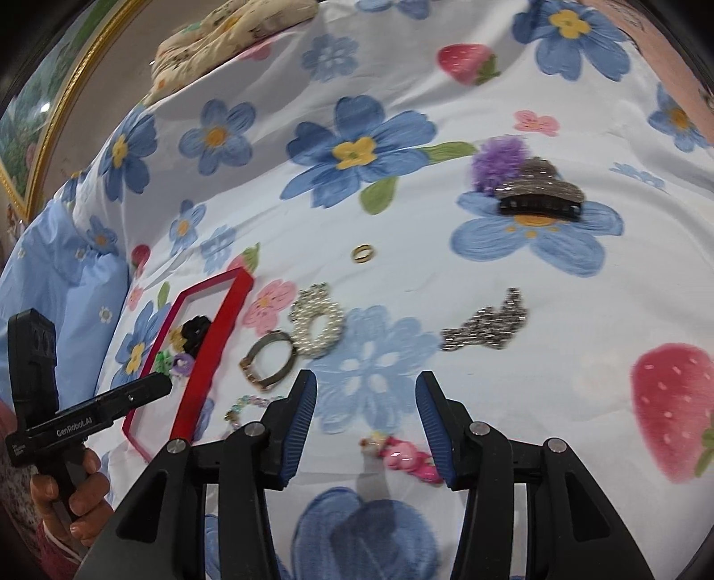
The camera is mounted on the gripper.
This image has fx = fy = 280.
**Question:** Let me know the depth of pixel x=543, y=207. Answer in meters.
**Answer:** 0.211m

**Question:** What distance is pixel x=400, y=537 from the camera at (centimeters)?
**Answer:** 11.5cm

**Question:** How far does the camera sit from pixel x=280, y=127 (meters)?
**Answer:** 0.430m

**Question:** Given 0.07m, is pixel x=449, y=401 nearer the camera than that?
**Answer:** No

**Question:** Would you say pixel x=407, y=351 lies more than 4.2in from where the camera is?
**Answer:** Yes

